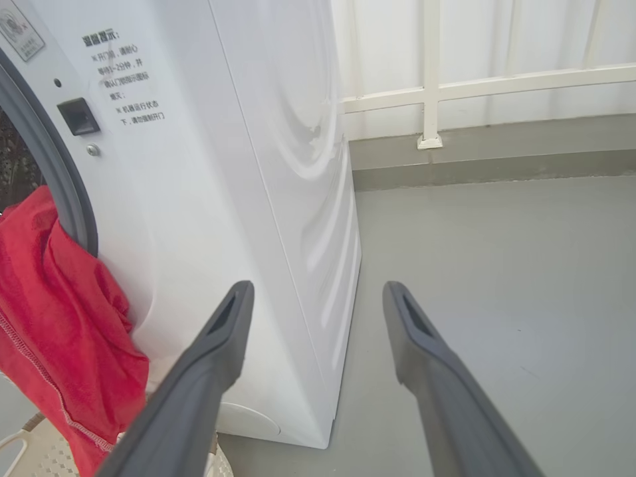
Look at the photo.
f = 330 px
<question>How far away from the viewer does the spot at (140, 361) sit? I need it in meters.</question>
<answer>0.327</answer>
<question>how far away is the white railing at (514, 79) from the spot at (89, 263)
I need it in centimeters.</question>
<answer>97.5</answer>
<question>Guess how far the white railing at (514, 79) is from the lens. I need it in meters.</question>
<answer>0.815</answer>
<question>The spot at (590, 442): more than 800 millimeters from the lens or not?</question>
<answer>No.</answer>
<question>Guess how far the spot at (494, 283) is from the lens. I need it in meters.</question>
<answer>0.617</answer>
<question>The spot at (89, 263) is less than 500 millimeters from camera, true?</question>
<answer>Yes.</answer>
